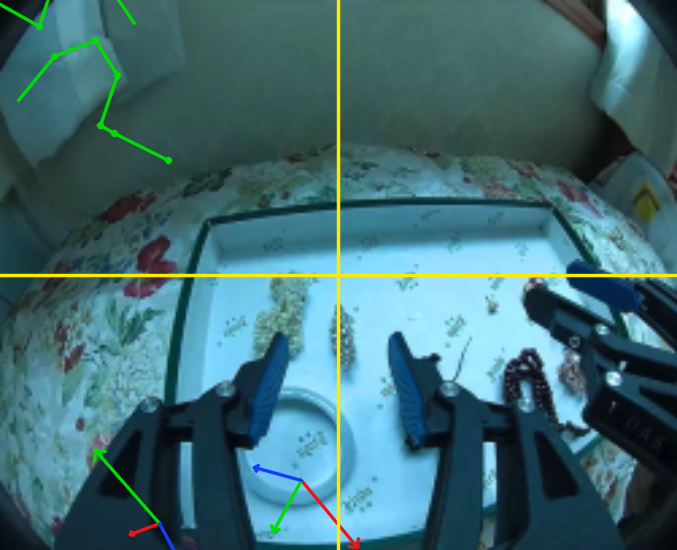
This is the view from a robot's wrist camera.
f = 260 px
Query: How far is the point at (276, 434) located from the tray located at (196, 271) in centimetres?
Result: The vector from the point at (276, 434) to the tray located at (196, 271) has a length of 11.6 centimetres.
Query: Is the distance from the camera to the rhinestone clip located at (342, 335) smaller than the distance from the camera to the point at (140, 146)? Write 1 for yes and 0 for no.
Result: 1
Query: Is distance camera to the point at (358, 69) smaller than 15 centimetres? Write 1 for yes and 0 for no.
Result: 0
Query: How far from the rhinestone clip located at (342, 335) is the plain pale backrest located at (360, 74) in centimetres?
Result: A string stretched from the plain pale backrest located at (360, 74) to the rhinestone clip located at (342, 335) would measure 34.8 centimetres.
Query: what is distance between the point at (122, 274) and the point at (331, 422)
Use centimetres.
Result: A string stretched from the point at (122, 274) to the point at (331, 422) would measure 25.8 centimetres.
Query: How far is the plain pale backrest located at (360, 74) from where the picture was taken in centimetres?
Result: The range from the camera to the plain pale backrest located at (360, 74) is 29.3 centimetres.
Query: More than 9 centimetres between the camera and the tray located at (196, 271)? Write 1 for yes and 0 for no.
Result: 1
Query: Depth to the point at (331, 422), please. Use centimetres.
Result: Measured from the camera, the point at (331, 422) is 13.1 centimetres away.
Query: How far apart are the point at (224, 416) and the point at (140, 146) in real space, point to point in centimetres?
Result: Taking depth into account, the point at (224, 416) and the point at (140, 146) are 42.1 centimetres apart.
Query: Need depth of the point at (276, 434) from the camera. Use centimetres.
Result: The distance from the camera to the point at (276, 434) is 12.6 centimetres.
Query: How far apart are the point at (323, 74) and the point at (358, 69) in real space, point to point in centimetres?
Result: The segment joining the point at (323, 74) and the point at (358, 69) has a length of 5.0 centimetres.
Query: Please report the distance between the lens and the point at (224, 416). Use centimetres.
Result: The camera is separated from the point at (224, 416) by 6.4 centimetres.
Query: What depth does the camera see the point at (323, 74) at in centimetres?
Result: The depth of the point at (323, 74) is 28.6 centimetres.
